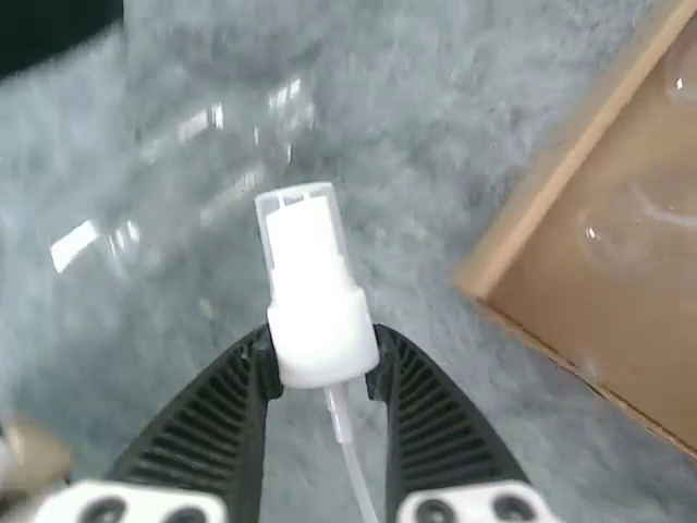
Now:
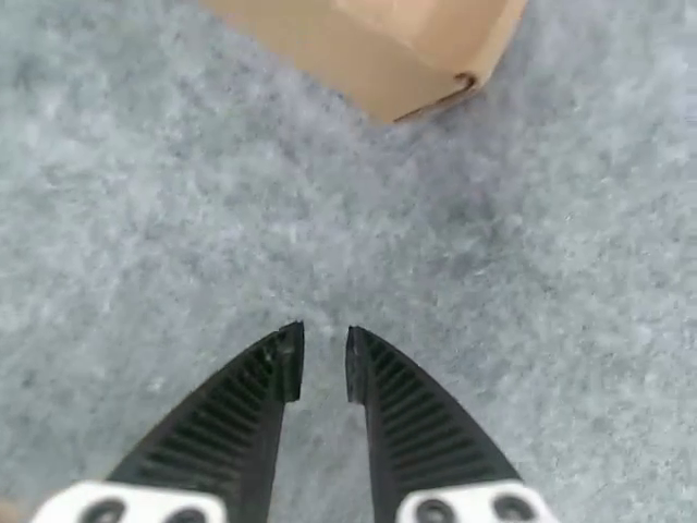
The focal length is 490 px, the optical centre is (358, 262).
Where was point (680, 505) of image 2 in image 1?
out of view
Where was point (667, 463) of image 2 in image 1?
out of view
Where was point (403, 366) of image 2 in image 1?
on the gripper
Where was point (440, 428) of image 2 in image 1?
on the gripper
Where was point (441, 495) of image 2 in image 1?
on the gripper
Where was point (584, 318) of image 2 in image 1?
out of view
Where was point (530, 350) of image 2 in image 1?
out of view
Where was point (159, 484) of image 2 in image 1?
on the gripper
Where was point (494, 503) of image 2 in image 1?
on the gripper
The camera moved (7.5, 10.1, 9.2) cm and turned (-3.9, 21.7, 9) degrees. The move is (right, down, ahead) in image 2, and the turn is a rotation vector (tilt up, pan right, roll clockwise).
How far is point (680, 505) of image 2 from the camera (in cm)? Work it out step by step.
Match in image 1: out of view, so can't triangulate
Depth by eye ≈ 22.2 cm
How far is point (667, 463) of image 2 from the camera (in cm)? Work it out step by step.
Match in image 1: out of view, so can't triangulate
Depth by eye ≈ 21.7 cm
